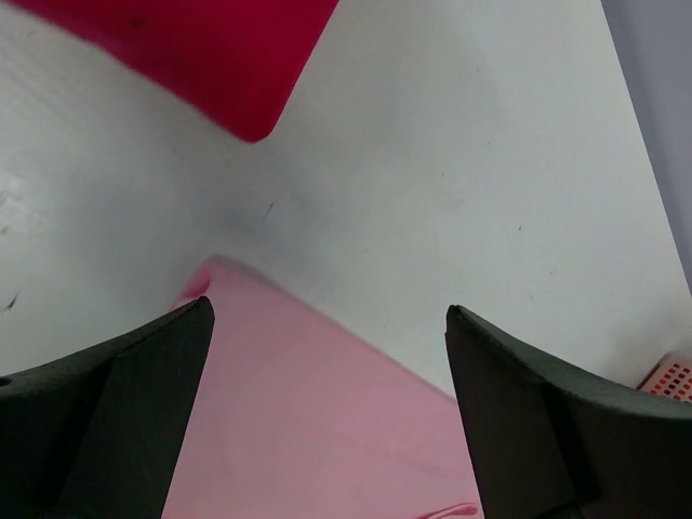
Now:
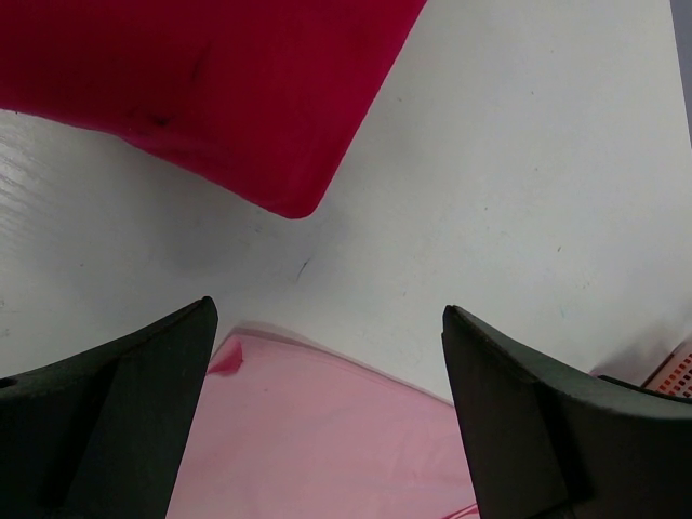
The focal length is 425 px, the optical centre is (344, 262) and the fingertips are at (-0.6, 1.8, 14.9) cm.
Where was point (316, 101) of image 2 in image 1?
[267, 29]
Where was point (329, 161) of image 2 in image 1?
[280, 89]
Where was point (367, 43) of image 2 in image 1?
out of view
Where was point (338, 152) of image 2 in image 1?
[289, 82]
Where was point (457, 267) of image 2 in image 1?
[420, 231]
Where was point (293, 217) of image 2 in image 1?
[248, 141]
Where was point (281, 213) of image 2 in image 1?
[240, 135]
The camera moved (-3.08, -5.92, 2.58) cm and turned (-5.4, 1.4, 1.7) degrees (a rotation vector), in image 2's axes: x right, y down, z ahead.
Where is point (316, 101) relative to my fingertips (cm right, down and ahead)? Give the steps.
Same point in image 1: (267, 29)
Lens distortion: small
With the camera's turn undone = (267, 29) rotated by (5.4, -1.4, -1.7) degrees = (243, -25)
Disparity in y = -25 - 101 = -126 px
Pixels from centre = -25 - 262 = -287 px
Depth = (focal length * move down - pixels from centre * move ahead) / disparity = (425 * (-5.92) - (-287) * 2.58) / (-126) = (-2516 - (-740.46)) / (-126) = -1775.54 / (-126) = 14.1 cm
Right of the camera = (x - centre x) * depth / focal length = (316 - 344) * 14.1 / 425 = -0.9 cm
Down from the camera = (y - centre y) * depth / focal length = (101 - 262) * 14.1 / 425 = -5.3 cm
Offset = (right, down, depth) - fingertips = (-0.9, -5.3, 14.1) - (-0.6, 1.8, 14.9) = (-0.3, -7.1, -0.8) cm
Between the fingers? no
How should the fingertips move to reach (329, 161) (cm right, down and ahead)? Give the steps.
Same point in image 1: (280, 89)
Lens distortion: small
With the camera's turn undone = (280, 89) rotated by (5.4, -1.4, -1.7) degrees = (260, 42)
Disparity in y = 42 - 161 = -119 px
Pixels from centre = 42 - 262 = -220 px
Depth = (focal length * move down - pixels from centre * move ahead) / disparity = (425 * (-5.92) - (-220) * 2.58) / (-119) = (-2516 - (-567.6)) / (-119) = -1948.4 / (-119) = 16.4 cm
Right of the camera = (x - centre x) * depth / focal length = (329 - 344) * 16.4 / 425 = -0.6 cm
Down from the camera = (y - centre y) * depth / focal length = (161 - 262) * 16.4 / 425 = -3.9 cm
Offset = (right, down, depth) - fingertips = (-0.6, -3.9, 16.4) - (-0.6, 1.8, 14.9) = (0.0, -5.7, 1.5) cm
Between the fingers? no
